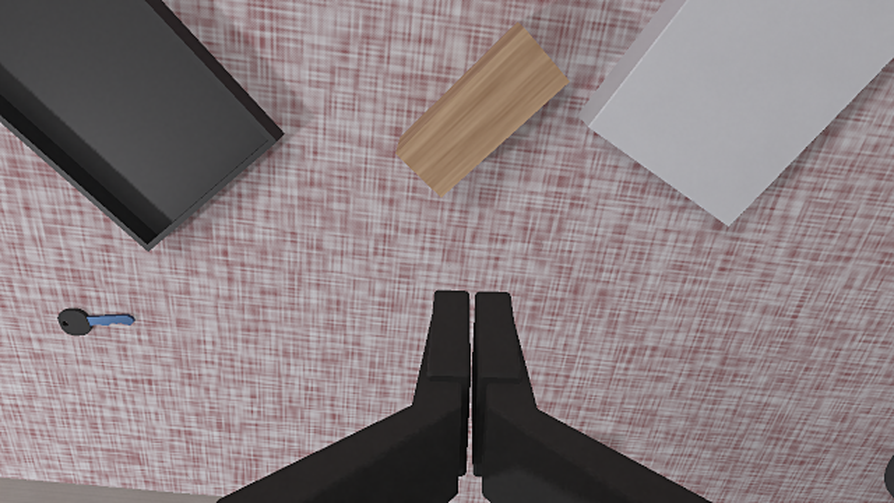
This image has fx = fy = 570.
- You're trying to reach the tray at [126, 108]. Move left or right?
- Left
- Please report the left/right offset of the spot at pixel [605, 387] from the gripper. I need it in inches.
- Right: 4.0in
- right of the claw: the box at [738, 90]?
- Yep
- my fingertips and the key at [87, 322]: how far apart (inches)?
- 14.2in
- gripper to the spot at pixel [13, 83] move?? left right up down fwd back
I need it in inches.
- Left: 9.5in, up: 0.0in, forward: 8.7in
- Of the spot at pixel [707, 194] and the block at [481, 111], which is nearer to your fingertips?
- The block at [481, 111]
